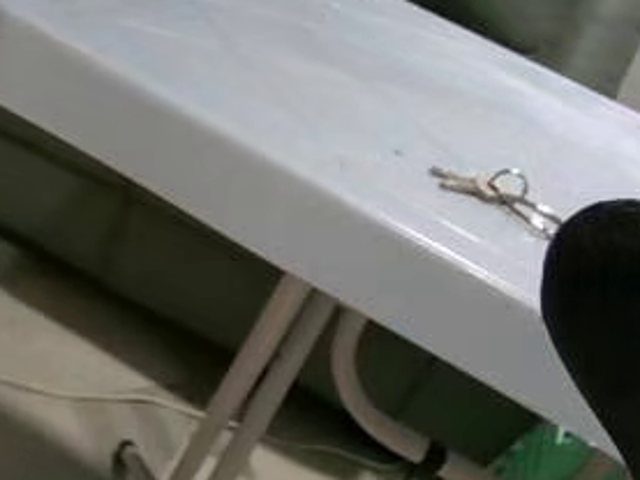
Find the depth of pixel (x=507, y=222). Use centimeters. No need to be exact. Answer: 49 cm.
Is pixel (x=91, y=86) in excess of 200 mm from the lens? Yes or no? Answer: Yes.
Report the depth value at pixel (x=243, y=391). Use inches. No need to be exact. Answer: 34 in.
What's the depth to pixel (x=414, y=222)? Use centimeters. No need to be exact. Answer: 42 cm.
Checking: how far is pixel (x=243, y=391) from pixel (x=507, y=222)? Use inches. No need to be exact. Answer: 17 in.
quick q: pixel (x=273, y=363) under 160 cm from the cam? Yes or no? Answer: Yes.
